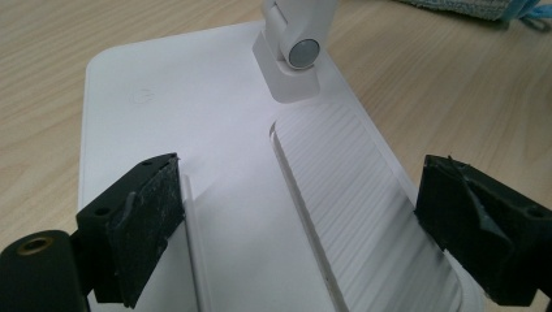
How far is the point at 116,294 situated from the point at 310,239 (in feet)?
0.213

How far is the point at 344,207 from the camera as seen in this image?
0.361 ft

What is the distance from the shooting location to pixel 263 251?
4.08 inches

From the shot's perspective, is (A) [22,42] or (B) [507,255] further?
(A) [22,42]

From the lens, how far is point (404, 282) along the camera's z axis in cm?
9.9

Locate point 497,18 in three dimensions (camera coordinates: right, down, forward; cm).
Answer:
(15.7, -9.7, 19.8)

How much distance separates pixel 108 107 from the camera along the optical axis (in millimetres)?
144

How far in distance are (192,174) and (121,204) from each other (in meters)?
0.058

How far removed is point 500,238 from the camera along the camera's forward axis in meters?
0.065

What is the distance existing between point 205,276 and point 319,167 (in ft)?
0.198

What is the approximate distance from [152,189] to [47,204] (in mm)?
75

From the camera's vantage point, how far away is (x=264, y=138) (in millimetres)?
131

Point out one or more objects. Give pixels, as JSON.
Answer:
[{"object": "blue cloth", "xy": [475, 5]}]

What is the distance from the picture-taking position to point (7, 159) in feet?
0.415

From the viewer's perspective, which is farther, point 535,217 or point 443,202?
point 443,202

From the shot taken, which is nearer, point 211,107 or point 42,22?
point 211,107

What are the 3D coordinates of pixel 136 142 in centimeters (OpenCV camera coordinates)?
(-6.5, -0.6, 13.1)

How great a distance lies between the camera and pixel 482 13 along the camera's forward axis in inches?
7.82
